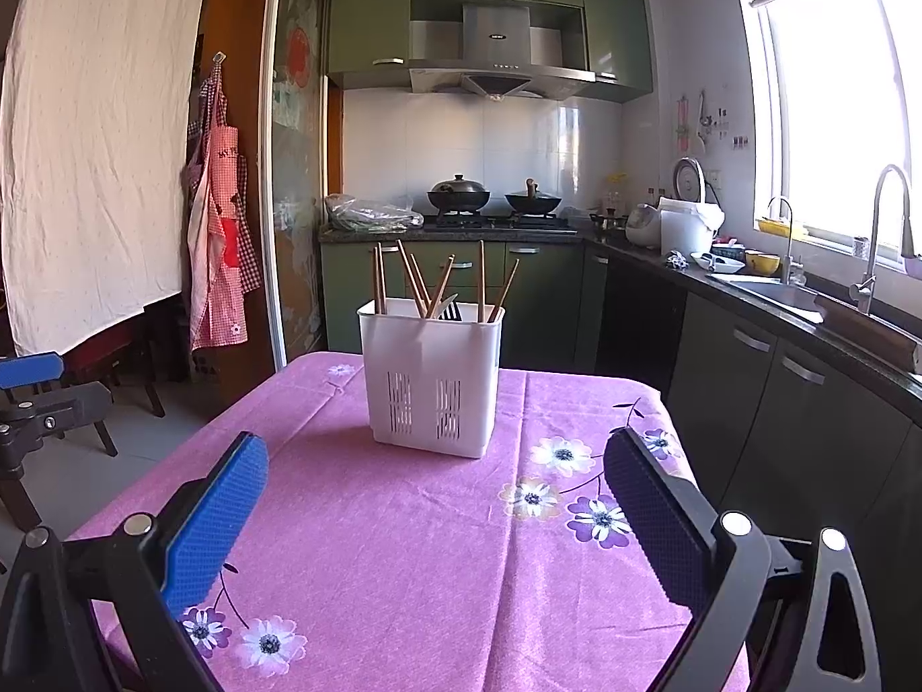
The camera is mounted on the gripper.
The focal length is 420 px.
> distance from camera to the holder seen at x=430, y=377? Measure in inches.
16.3 in from the camera.
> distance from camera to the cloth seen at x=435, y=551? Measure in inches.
12.2 in from the camera.
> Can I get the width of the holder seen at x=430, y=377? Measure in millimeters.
About 139 mm, judging by the image.
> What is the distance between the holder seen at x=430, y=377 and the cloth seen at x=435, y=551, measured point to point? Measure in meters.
Best guess: 0.172 m.
